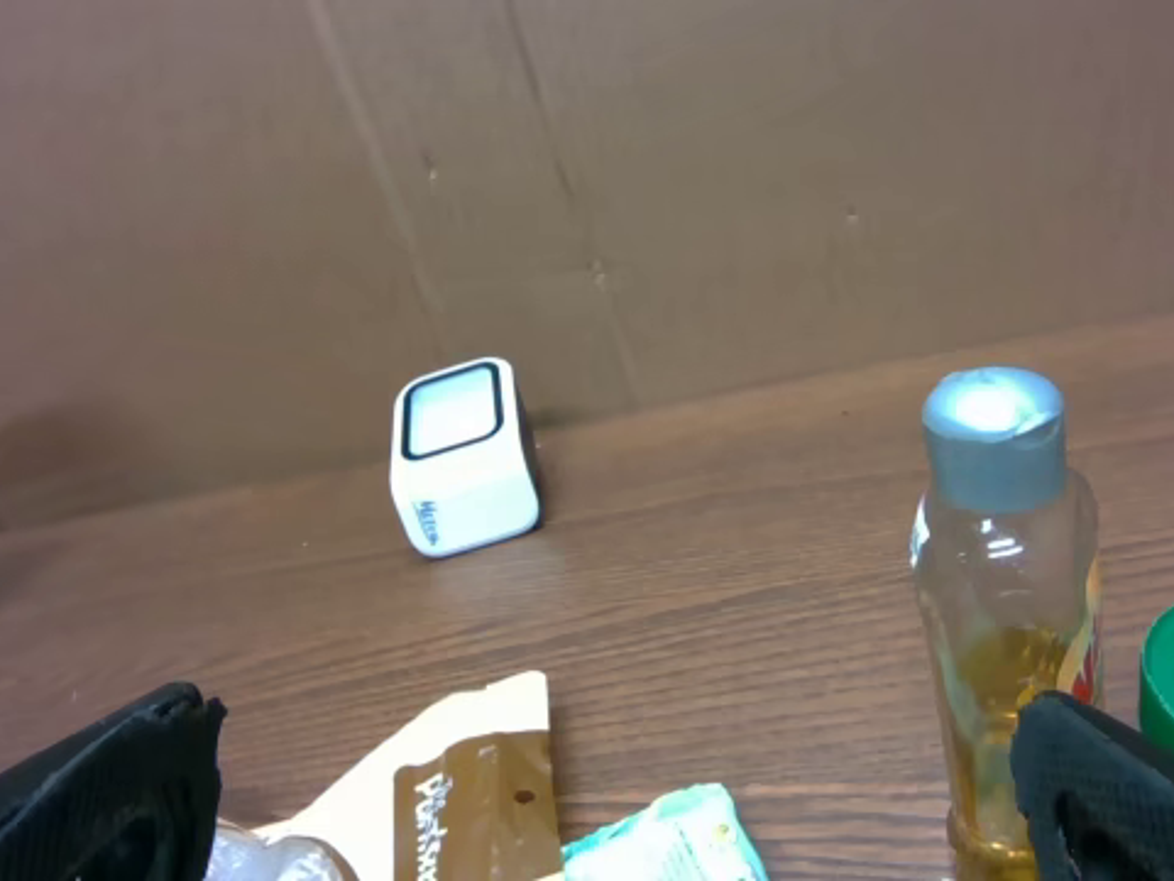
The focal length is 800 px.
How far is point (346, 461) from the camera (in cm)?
74.3
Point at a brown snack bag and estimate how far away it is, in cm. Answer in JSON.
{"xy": [439, 811], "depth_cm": 28.8}
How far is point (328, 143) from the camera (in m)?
0.60
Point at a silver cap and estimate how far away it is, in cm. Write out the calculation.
Location: (994, 417)
Edges: (990, 367), (998, 511)
Size in pixels = √((998 − 990)² + (511 − 367)²) = 144 px
Real size ≈ 3.4 cm
Distance from the camera = focal length × real size ÷ size in pixels = 800 × 3.4 ÷ 144 = 18.9 cm
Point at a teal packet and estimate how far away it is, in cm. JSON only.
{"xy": [678, 843], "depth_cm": 26.0}
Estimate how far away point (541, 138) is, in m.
0.57
